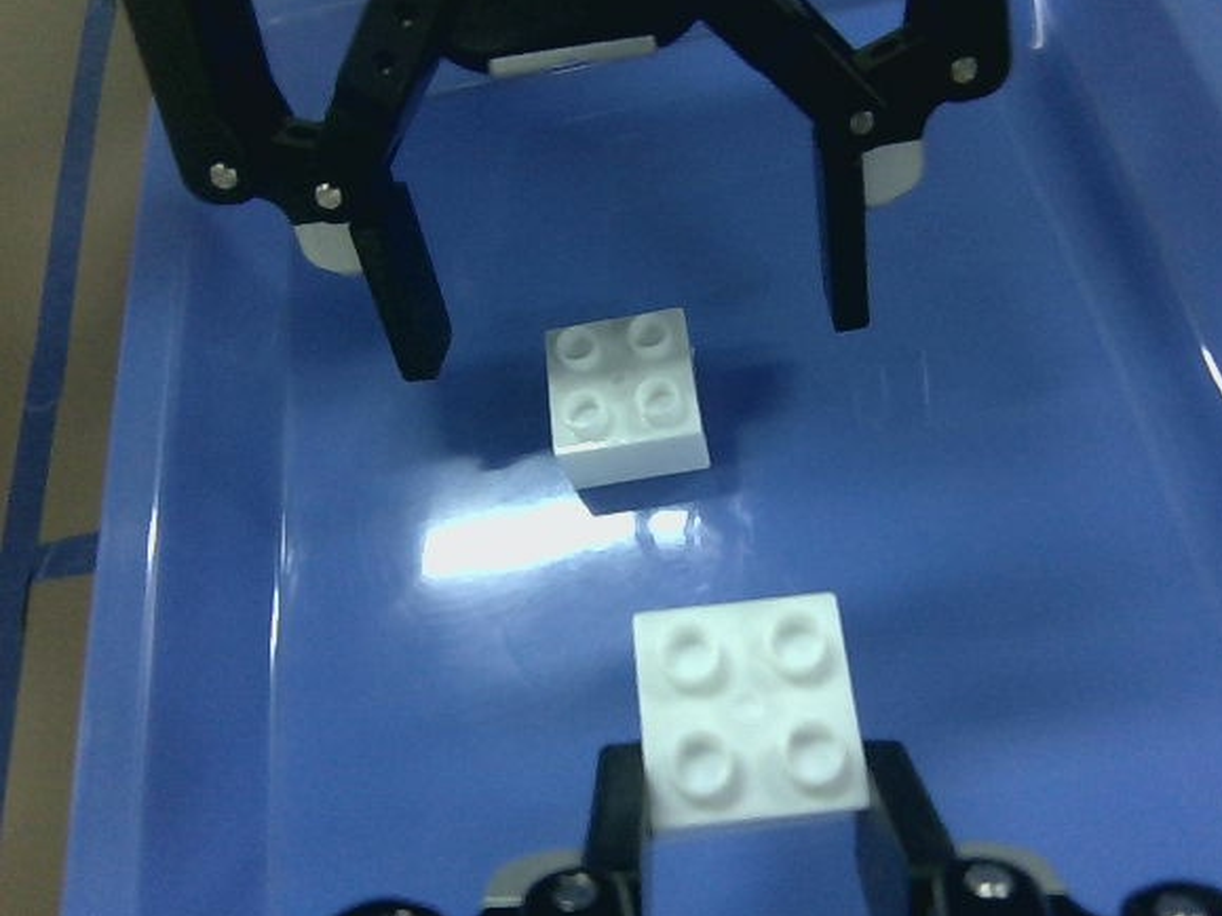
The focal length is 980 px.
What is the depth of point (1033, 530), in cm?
20.3
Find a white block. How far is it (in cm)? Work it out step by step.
Pixel: (752, 737)
Edge pixels: (736, 604), (761, 818)
Apparent span = √((761 − 736)² + (818 − 604)²) = 215 px
Real span ≈ 2.9 cm
Depth = focal length × real span ÷ apparent span = 980 × 2.9 ÷ 215 = 13.2 cm
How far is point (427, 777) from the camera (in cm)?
19.7
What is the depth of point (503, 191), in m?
0.26
